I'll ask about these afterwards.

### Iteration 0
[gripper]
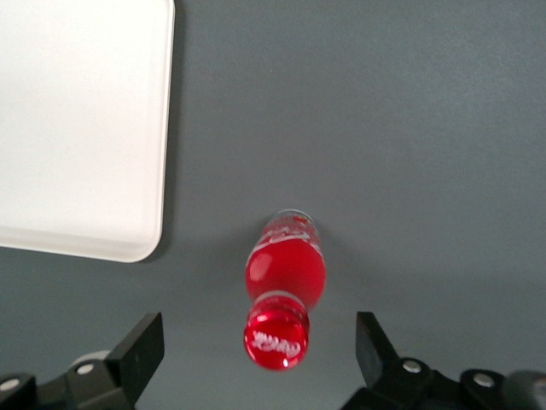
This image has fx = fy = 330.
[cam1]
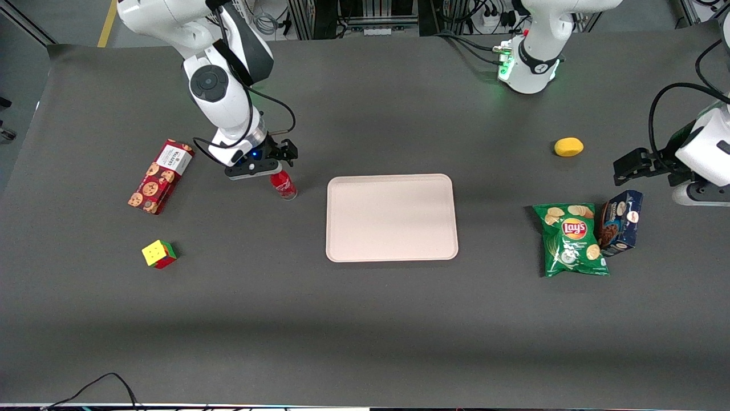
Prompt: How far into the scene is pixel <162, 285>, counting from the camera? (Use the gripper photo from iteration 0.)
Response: 13.1 inches.

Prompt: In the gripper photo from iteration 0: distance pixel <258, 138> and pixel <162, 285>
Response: 6.9 inches.


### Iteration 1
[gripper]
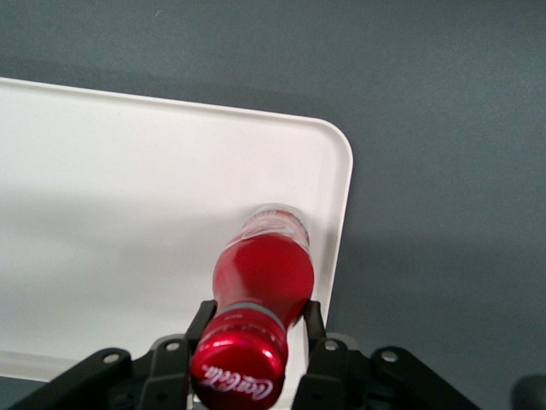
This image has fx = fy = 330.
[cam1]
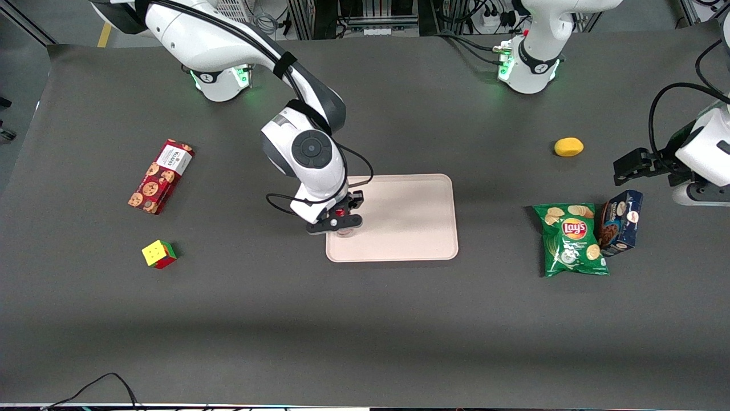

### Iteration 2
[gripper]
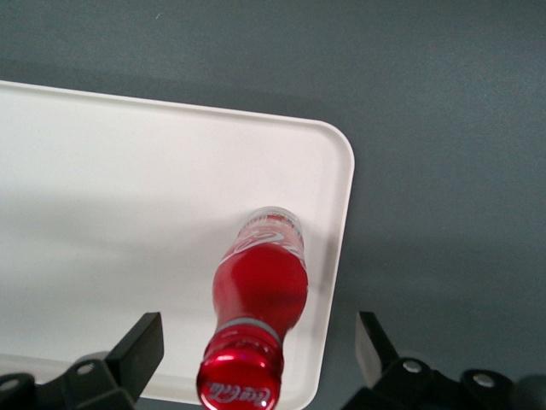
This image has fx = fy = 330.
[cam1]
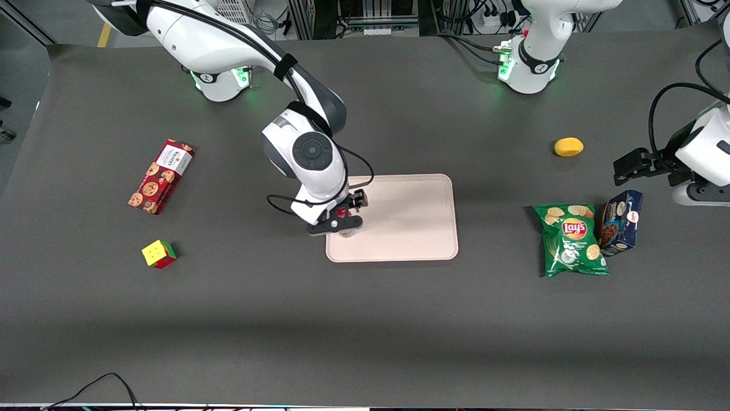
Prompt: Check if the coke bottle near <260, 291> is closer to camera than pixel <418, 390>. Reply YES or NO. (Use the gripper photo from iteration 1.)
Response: NO.

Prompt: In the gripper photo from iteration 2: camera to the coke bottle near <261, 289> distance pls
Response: 5.8 inches.

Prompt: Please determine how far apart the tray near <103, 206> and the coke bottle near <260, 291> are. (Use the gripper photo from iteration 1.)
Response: 8.4 inches.

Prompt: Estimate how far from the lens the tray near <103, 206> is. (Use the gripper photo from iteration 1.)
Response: 11.4 inches.

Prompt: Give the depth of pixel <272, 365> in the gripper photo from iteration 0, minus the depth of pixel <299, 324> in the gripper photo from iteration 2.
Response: -6.5 inches.

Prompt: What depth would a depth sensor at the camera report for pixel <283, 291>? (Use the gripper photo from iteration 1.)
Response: 5.8 inches.

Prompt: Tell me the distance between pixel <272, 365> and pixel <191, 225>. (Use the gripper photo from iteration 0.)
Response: 8.2 inches.

